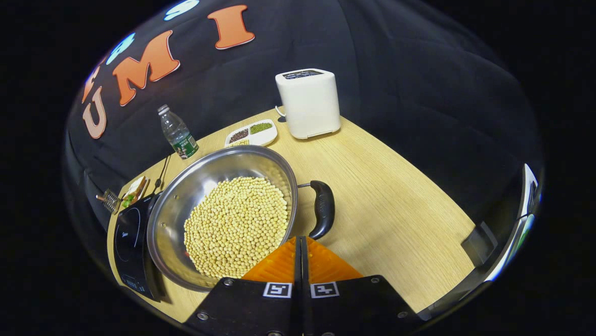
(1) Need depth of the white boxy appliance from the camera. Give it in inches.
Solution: 12.0
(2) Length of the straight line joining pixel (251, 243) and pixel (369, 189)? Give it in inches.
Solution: 7.7
